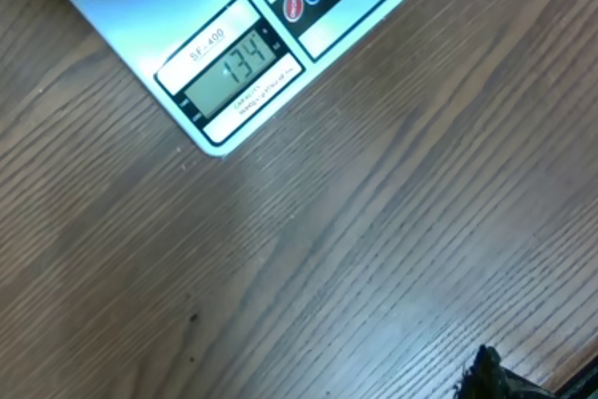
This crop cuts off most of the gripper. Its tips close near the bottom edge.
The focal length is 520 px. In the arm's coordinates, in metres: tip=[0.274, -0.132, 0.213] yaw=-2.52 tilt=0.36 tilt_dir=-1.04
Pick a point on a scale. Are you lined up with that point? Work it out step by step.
Scale: pixel (232, 29)
Going straight down, the gripper lands at: (211, 223)
Error right in the image ≈ 0.010 m
Error up in the image ≈ 0.111 m
Image right, in the arm's axes = (cos(yaw), sin(yaw)) = (cos(-2.52), sin(-2.52)) = (-0.813, -0.582)
Image up, in the arm's axes = (-sin(yaw), cos(yaw)) = (0.582, -0.813)
Move = error right × image right + error up × image up = 0.010 × (-0.813, -0.582) + 0.111 × (0.582, -0.813) = (0.056, -0.096) m
Goal = tip + move = (0.274, -0.132) + (0.056, -0.096) = (0.330, -0.228) m
Length of the move = √(0.056² + (-0.096)²) = 0.111 m
Lined up (within 0.02 m)? 0.111 ≥ 0.02, so no
